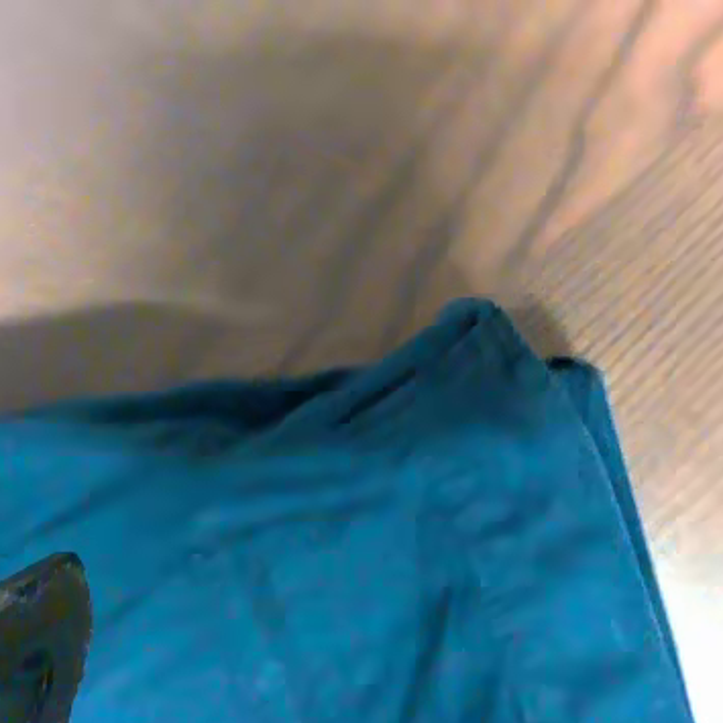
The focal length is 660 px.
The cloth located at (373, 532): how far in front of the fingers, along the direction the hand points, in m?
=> Approximately 0.092 meters.
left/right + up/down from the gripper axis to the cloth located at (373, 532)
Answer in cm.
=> 1.2 centimeters to the left, 6.1 centimeters down.
